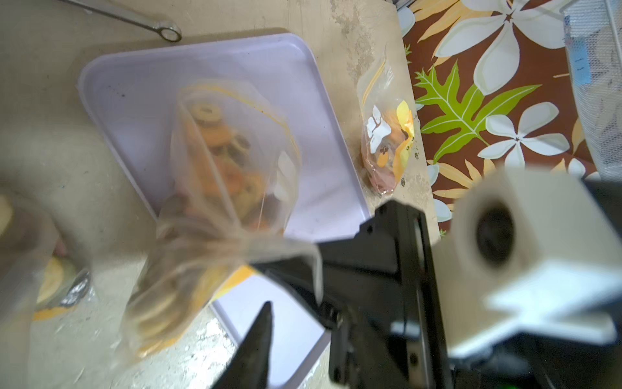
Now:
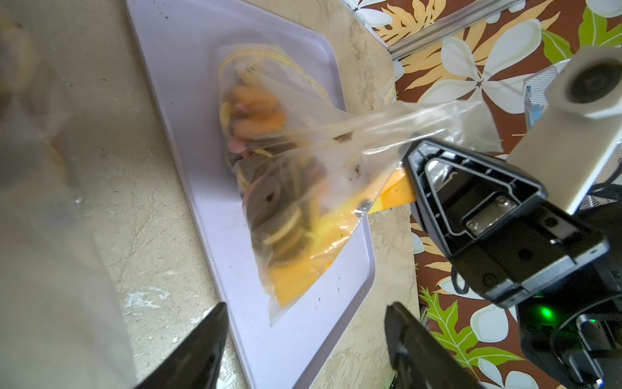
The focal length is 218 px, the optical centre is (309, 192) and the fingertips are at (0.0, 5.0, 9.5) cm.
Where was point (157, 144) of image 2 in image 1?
[139, 208]
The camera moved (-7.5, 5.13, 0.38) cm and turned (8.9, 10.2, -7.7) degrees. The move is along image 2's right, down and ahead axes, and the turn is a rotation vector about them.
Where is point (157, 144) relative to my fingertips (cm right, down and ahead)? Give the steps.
Same point in image 1: (139, 208)
Lens distortion: small
With the camera's turn undone = (139, 208) rotated by (-8.9, -10.2, 7.7) degrees = (58, 218)
Parallax in x = 58 - 157 = -99 px
Pixels from centre = 58 - 309 = -251 px
Depth = (focal length · move right - pixels from centre · move ahead) / parallax = (218 · (-7.5) - (-251) · 0.38) / (-99) = (-1635 - (-95.38)) / (-99) = -1539.62 / (-99) = 15.6 cm
Right of the camera ≈ -10.9 cm
Down from the camera ≈ -3.2 cm
Offset = (right, down, depth) - fingertips = (-10.9, -3.2, 15.6) - (0.0, 5.0, 9.5) = (-10.9, -8.2, 6.1) cm
Would closing now pinch that exact spot? no
